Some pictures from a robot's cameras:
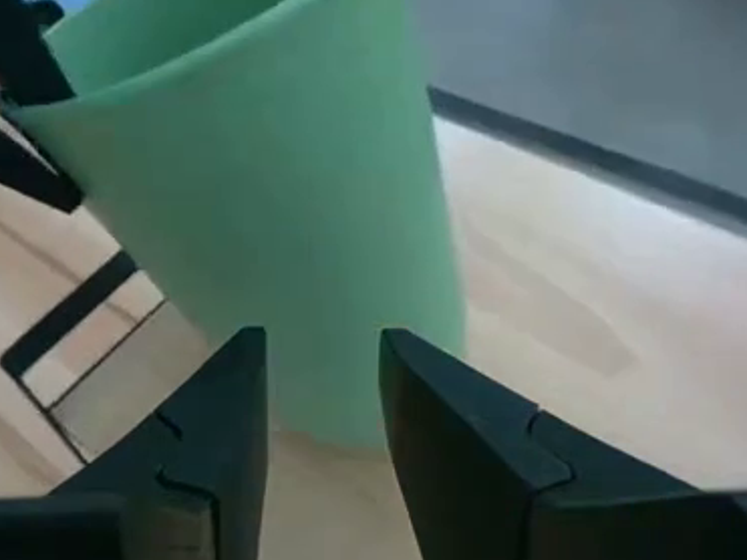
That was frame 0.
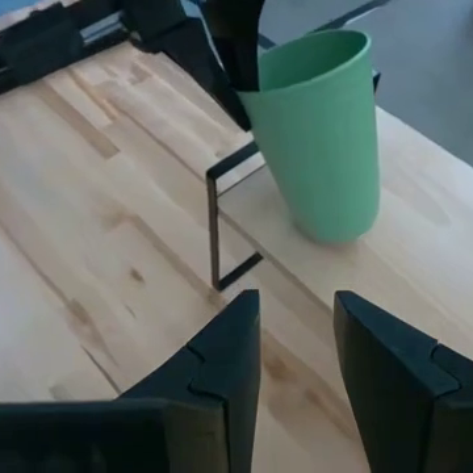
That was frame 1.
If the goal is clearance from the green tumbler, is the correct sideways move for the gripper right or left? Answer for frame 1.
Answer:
Left
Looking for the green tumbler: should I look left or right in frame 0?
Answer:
Left
